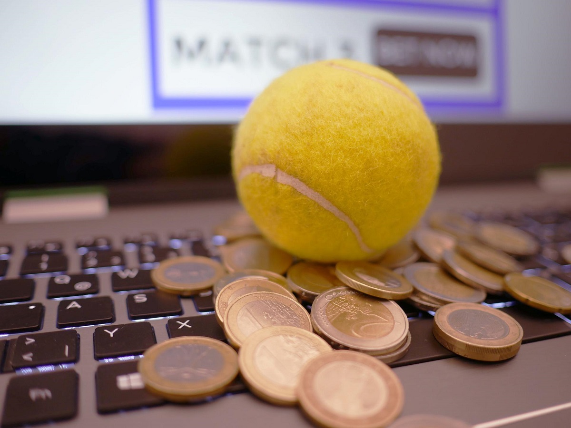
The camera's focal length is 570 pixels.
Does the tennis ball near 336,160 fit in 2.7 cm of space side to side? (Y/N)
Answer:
N.
